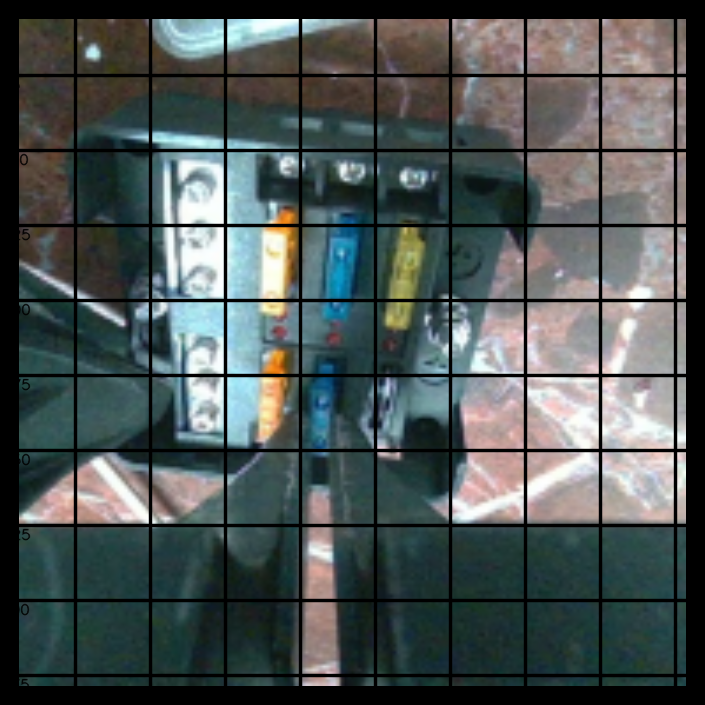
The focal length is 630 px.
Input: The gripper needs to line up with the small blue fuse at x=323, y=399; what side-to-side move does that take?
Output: Right: 0.2 inches.
